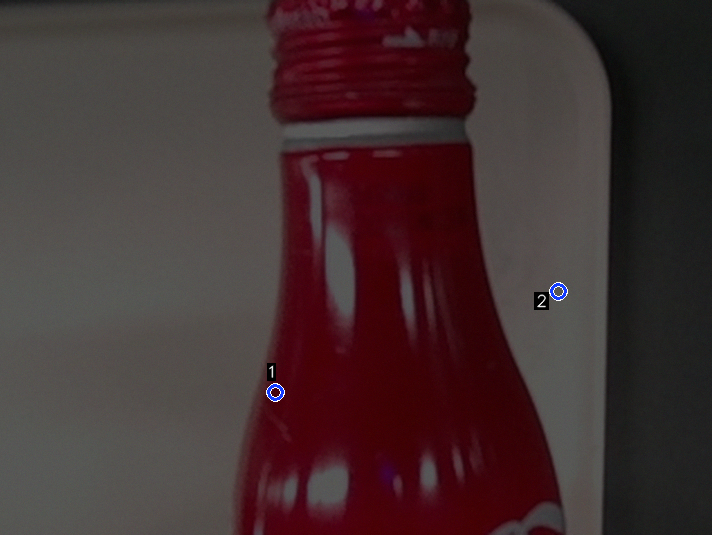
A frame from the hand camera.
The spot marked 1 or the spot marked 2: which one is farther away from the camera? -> the spot marked 2
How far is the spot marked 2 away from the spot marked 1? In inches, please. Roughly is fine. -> 6 inches
